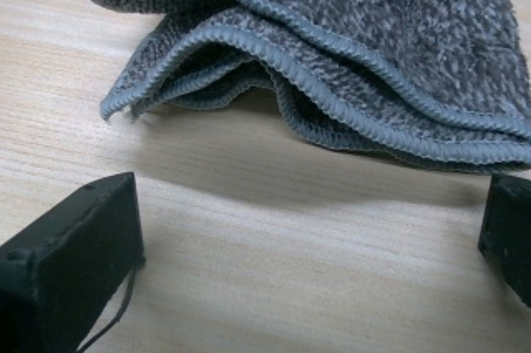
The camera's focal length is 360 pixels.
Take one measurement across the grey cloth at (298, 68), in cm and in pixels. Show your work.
Real size ≈ 11.5 cm
Edge pixels: (125, 68), (526, 68)
Apparent size = 526 - 125 = 401 px
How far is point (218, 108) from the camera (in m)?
0.119
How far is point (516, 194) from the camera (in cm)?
7.5
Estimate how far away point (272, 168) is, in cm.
10.9
